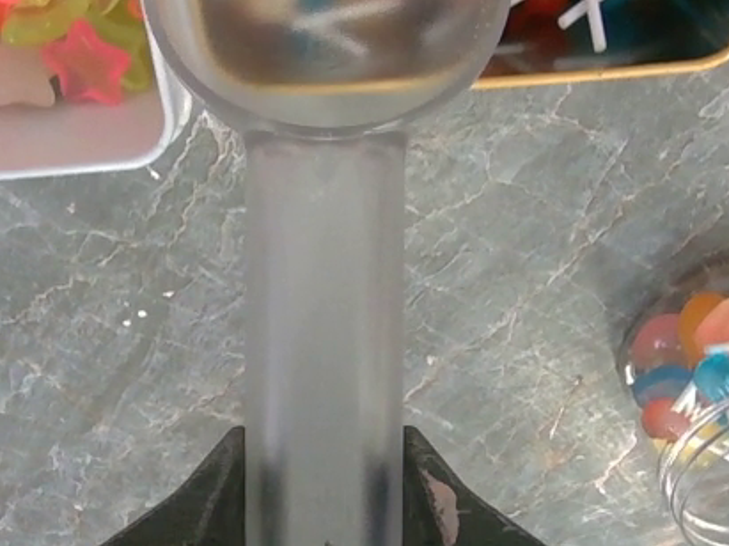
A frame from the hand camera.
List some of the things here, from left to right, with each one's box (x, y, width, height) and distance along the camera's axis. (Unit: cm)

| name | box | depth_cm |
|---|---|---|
| star-shaped candy | [41, 18, 88, 87] | 18.4 |
| star-shaped candy | [90, 0, 64, 94] | 18.0 |

